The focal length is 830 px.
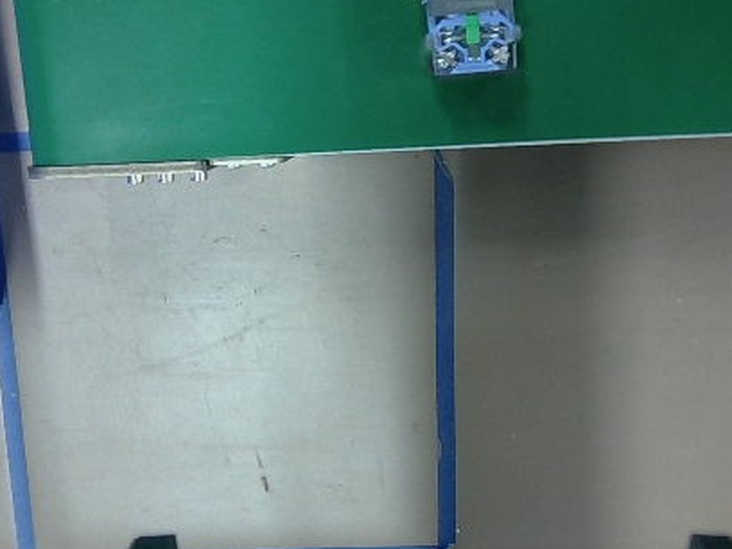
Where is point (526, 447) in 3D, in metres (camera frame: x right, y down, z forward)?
(0.089, 0.096, 0.462)

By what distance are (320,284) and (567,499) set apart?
18.4 centimetres

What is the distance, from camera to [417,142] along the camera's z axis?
0.36 metres

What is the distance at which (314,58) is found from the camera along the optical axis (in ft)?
1.16

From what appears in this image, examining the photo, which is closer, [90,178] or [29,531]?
[90,178]

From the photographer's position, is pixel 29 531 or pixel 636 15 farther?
pixel 29 531

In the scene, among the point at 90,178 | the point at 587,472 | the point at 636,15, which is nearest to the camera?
the point at 636,15

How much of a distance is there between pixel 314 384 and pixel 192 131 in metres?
0.16

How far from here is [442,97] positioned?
1.162ft

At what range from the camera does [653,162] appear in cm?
42.7

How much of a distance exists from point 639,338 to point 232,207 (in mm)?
229

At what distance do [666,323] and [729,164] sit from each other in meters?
0.09

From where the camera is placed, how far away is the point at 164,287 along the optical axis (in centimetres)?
44.7

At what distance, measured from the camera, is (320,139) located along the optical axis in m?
0.36

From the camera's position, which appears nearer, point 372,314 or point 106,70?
point 106,70

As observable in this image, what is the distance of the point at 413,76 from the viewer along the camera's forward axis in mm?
353

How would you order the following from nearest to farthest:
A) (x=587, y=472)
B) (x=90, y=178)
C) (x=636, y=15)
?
(x=636, y=15) < (x=90, y=178) < (x=587, y=472)

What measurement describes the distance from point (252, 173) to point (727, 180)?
0.810ft

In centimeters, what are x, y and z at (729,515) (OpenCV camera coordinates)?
(20.4, 13.5, 46.8)

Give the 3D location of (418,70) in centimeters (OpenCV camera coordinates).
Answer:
(2.3, -8.7, 35.3)

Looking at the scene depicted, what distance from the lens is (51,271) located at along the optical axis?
44.6 cm

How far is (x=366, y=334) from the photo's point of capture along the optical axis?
450 mm

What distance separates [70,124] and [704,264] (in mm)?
322
